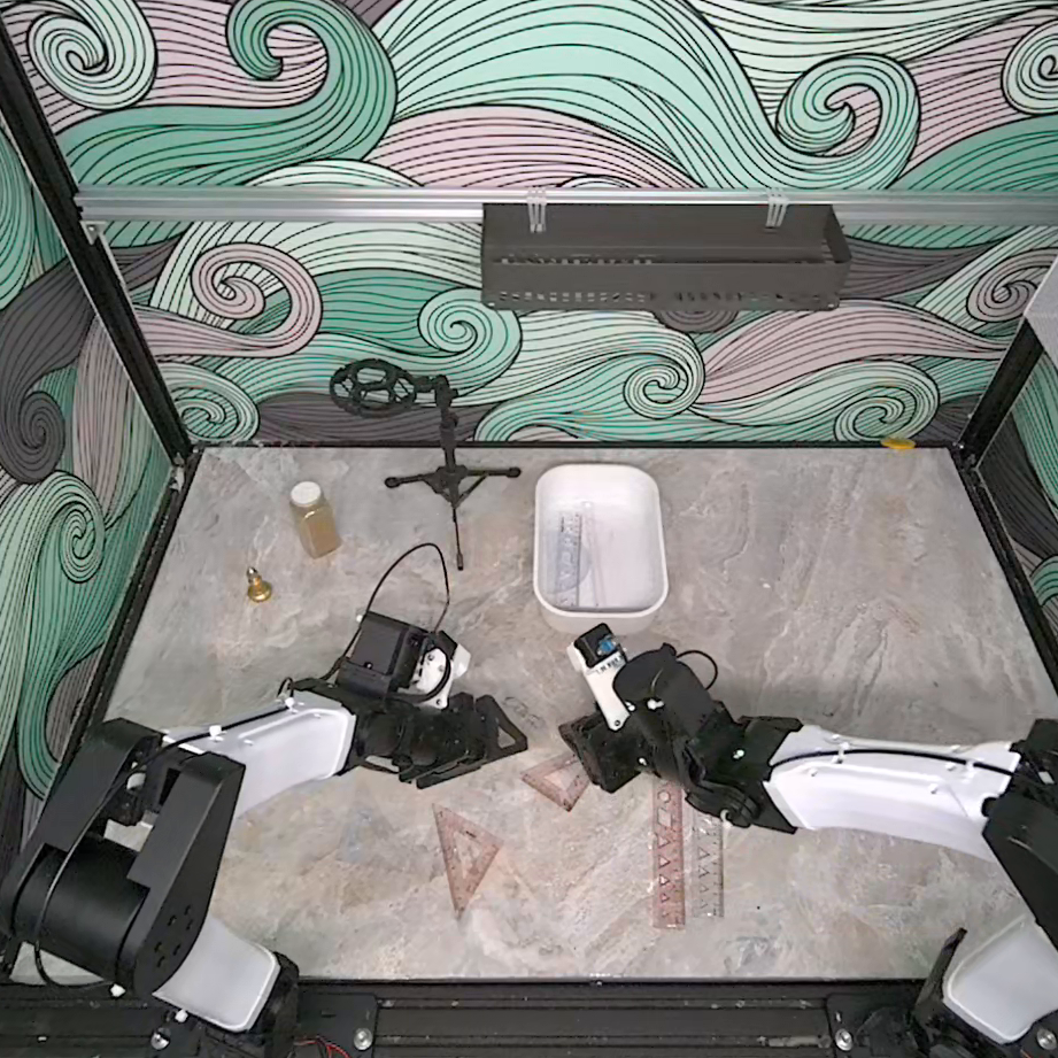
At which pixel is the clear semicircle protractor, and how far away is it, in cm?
(571, 554), 110.7 cm
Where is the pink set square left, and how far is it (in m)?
(469, 854), 0.856 m
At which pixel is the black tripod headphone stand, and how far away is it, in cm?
(378, 388), 97.3 cm
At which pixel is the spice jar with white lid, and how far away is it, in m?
(319, 537), 1.087 m
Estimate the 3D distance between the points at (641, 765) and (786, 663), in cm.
33.1
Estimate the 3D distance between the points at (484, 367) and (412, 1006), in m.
0.778
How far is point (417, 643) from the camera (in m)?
0.785
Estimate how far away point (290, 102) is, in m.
0.910
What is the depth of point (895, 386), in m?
1.212
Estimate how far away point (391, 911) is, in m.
0.826
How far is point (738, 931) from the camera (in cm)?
81.5
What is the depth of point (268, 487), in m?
1.193
